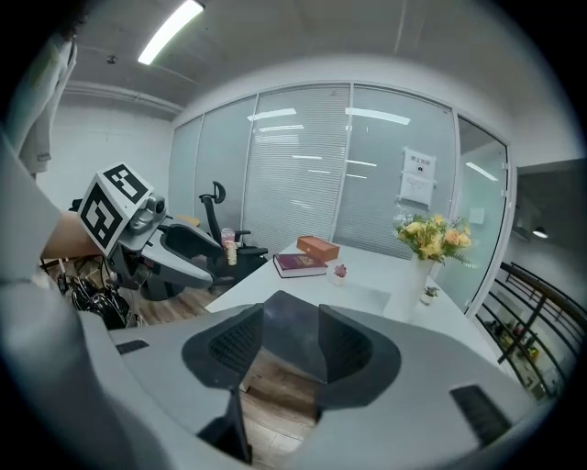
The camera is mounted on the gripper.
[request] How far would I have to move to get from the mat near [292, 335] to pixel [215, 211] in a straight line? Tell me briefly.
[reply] Just about 76.7in.
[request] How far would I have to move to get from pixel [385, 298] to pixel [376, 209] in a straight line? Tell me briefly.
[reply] Just about 36.6in.
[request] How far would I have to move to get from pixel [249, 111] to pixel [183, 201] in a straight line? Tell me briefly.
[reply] Just about 71.8in.
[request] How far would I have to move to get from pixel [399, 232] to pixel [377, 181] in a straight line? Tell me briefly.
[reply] Just about 39.7in.
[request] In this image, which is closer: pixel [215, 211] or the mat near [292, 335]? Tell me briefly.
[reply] I'd say the mat near [292, 335].
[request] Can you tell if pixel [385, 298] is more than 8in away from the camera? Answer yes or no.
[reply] yes
